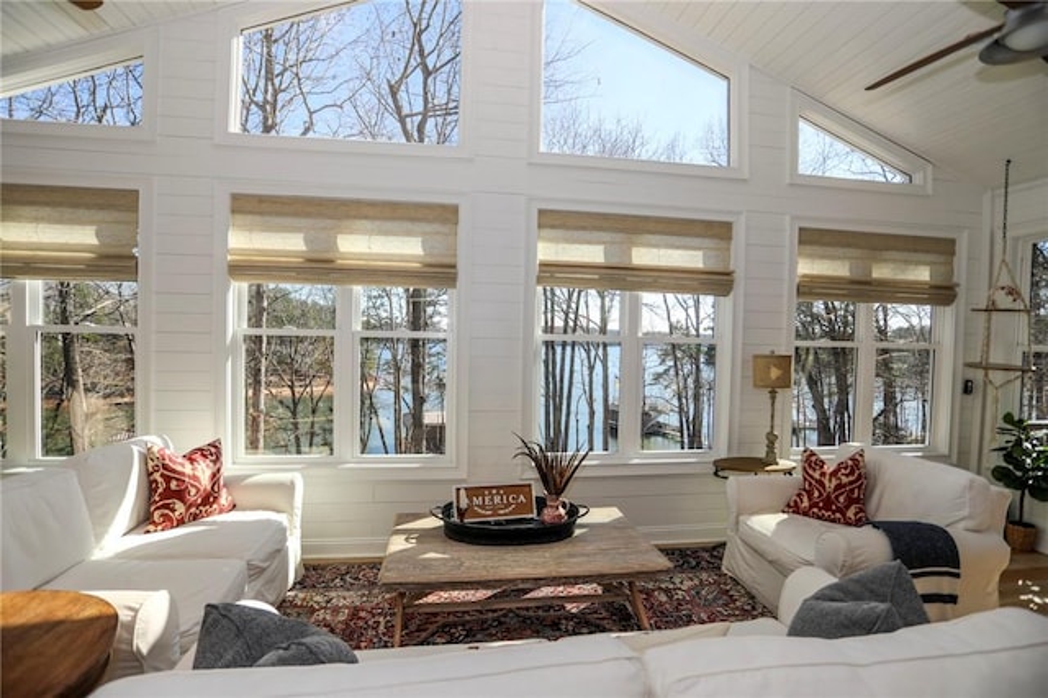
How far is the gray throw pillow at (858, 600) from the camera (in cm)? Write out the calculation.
Edges: (787, 629), (921, 596)
Real size ≈ 34.6 cm
Size in pixels = √((921 − 787)² + (629 − 596)²) = 138 px
Focal length ≈ 550 px
Depth = focal length × real size ÷ size in pixels = 550 × 34.6 ÷ 138 = 137.9 cm
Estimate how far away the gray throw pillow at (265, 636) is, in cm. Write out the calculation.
Edges: (194, 655), (356, 655)
Real size ≈ 35.6 cm
Size in pixels = 356 − 194 = 162 px
Depth = focal length × real size ÷ size in pixels = 550 × 35.6 ÷ 162 = 120.9 cm
